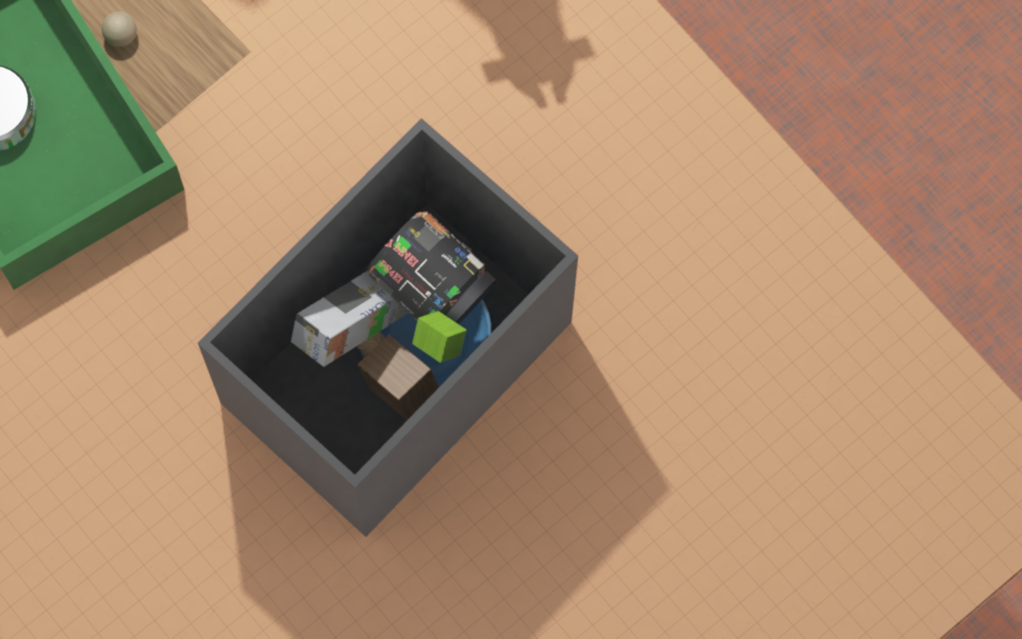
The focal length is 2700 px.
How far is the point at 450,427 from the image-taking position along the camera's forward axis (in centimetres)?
260.3

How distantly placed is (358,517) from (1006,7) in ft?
5.148

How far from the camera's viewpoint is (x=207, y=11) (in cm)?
280.9

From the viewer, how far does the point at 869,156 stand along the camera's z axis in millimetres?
3694

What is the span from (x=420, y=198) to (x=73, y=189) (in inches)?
14.04

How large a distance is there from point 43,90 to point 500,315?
528 millimetres

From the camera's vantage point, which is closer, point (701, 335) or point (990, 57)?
point (701, 335)

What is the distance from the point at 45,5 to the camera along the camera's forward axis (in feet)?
9.208

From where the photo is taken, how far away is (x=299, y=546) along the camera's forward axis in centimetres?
265.1

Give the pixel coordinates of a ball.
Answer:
[119,29]

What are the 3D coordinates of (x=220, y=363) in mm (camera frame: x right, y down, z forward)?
(-266, 40, 2475)

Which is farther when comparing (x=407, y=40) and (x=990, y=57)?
(x=990, y=57)

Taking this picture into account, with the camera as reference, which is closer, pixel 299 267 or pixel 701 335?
pixel 299 267

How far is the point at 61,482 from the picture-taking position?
266.7 cm

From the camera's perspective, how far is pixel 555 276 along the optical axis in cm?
250.0

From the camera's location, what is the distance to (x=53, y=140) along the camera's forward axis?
9.071 ft

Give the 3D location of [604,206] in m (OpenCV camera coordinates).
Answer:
(0.095, -0.115, 2.752)

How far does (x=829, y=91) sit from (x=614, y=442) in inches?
46.24
